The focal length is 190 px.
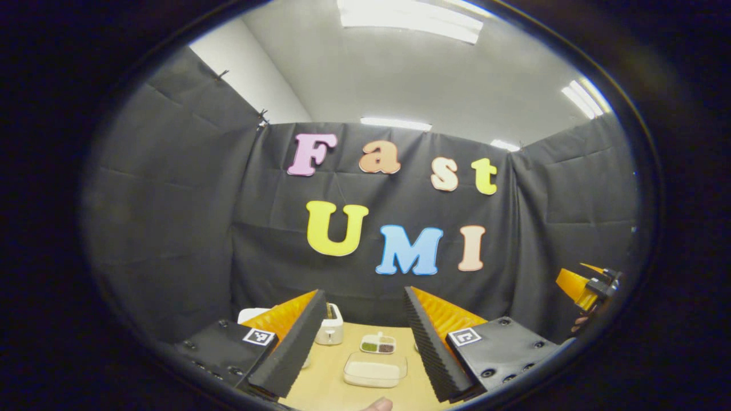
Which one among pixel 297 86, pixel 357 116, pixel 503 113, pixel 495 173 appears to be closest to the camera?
pixel 495 173

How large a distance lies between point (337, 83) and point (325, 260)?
9.058ft

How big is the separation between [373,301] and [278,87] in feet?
10.389

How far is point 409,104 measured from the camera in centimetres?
250.0

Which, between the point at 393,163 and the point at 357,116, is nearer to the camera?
the point at 393,163

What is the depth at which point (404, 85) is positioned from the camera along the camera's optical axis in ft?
6.755

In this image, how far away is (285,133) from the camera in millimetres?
1188

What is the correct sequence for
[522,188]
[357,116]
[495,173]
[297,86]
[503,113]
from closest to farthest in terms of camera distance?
[522,188]
[495,173]
[503,113]
[297,86]
[357,116]

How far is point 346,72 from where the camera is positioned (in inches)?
74.25

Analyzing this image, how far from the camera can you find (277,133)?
3.919 ft

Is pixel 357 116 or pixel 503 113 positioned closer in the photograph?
pixel 503 113

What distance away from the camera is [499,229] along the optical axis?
950 millimetres

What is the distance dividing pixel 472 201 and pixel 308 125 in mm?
1298

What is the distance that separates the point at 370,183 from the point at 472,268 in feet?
2.841

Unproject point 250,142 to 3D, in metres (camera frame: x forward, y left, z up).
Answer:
(1.118, 0.904, 0.578)

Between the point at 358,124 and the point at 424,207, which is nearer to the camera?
the point at 424,207

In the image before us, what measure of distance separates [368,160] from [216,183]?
993 mm

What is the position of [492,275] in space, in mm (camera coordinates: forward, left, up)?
(900, -816, -497)

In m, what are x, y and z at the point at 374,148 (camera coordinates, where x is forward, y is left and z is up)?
(1.114, -0.051, 0.437)

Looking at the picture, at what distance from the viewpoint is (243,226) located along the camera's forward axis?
1.017 m

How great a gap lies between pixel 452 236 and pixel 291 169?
1.122m

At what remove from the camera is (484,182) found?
1.012 meters

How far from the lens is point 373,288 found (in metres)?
0.970
